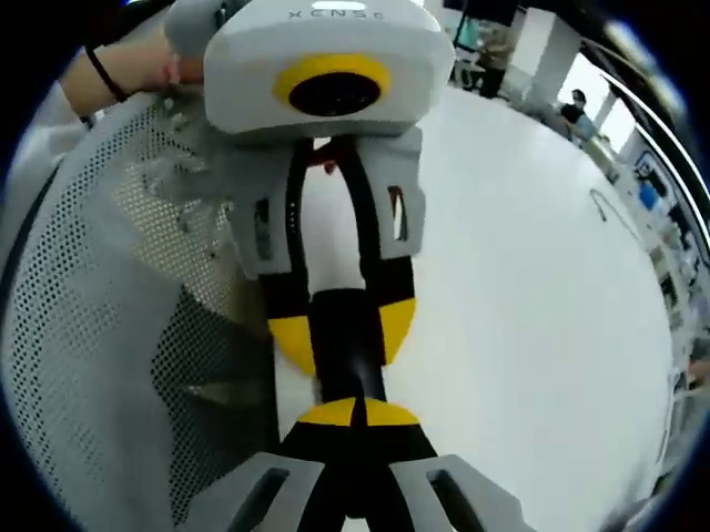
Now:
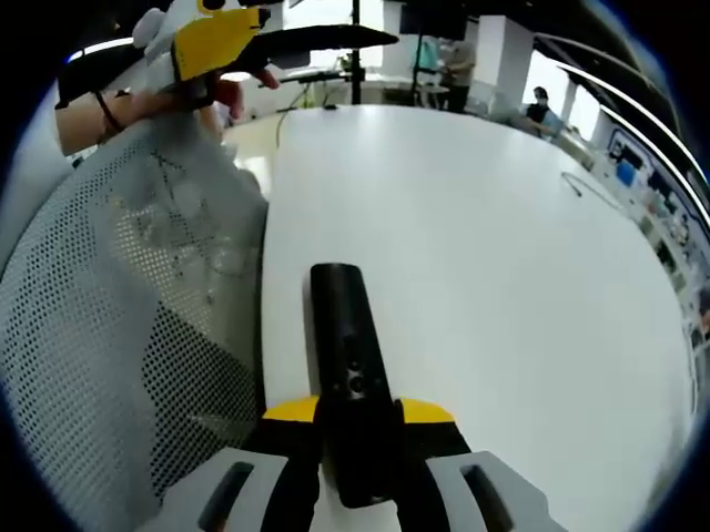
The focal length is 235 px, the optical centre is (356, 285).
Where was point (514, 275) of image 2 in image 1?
[521, 309]
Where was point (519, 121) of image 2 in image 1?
[552, 117]
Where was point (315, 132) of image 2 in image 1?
hidden
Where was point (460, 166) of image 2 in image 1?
[491, 168]
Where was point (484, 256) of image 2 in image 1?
[497, 284]
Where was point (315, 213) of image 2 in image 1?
[330, 206]
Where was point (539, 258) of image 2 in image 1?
[550, 292]
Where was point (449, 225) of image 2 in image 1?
[470, 242]
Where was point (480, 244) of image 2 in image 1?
[497, 269]
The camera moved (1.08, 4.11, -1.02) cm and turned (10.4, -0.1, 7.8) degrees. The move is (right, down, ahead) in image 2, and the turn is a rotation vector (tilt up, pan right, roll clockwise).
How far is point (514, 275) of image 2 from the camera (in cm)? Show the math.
In image 1: (521, 309)
Lens distortion: too large to triangulate
Estimated depth ≈ 18.0 cm
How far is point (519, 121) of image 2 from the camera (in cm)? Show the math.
In image 1: (552, 117)
Lens distortion: too large to triangulate
Estimated depth ≈ 150.0 cm
